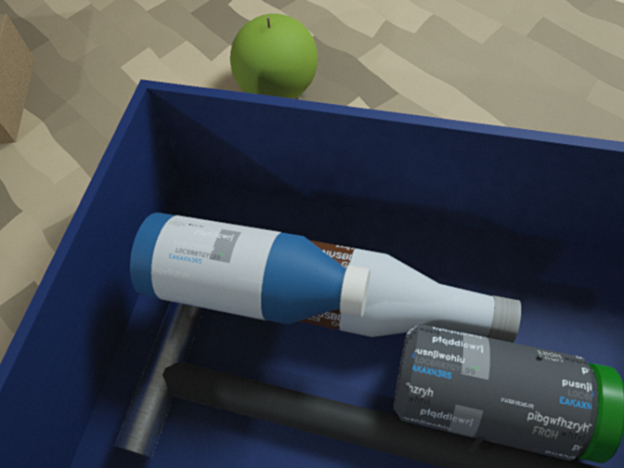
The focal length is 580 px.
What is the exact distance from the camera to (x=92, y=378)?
40.6 centimetres

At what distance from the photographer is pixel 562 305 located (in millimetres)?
439

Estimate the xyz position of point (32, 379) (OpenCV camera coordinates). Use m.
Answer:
(-0.166, 0.086, 0.334)

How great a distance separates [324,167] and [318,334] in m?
0.128

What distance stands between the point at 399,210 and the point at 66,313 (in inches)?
10.46

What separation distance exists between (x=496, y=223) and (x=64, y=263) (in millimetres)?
319

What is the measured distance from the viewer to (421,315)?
0.395 metres

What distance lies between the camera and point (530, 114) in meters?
0.532

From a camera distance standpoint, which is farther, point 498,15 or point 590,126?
point 498,15

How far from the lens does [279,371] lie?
42.4 centimetres

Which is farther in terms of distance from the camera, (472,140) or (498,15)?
(498,15)

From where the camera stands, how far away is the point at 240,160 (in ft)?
1.526

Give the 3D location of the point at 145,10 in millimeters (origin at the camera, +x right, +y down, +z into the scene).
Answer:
(-186, -249, 633)

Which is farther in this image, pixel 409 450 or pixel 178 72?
pixel 178 72

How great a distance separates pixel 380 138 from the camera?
403mm

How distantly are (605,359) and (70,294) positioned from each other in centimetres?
36.9

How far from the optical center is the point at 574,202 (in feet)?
1.368

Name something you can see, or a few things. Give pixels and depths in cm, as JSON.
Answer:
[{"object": "bottle", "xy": [242, 270], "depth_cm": 34.2}, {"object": "hammer", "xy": [292, 409], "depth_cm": 38.5}, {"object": "jar", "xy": [511, 394], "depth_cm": 34.4}]
